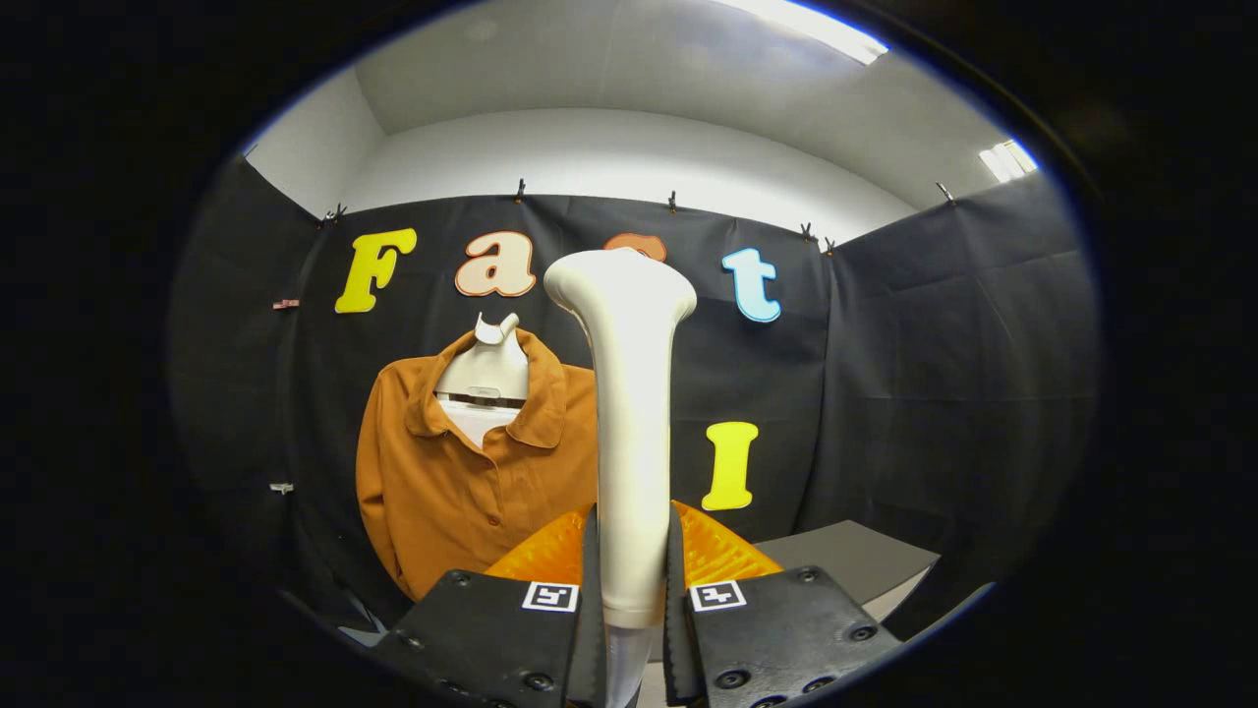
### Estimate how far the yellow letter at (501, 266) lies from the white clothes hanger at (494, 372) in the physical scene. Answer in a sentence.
I'd say 0.552 m.

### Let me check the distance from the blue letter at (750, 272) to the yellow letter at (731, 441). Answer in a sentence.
The distance is about 0.590 m.

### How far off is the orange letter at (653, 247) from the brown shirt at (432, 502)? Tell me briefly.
roughly 0.899 m

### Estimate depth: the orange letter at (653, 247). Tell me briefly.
0.897 m from the camera.

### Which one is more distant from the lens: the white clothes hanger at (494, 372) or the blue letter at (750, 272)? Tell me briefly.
The blue letter.

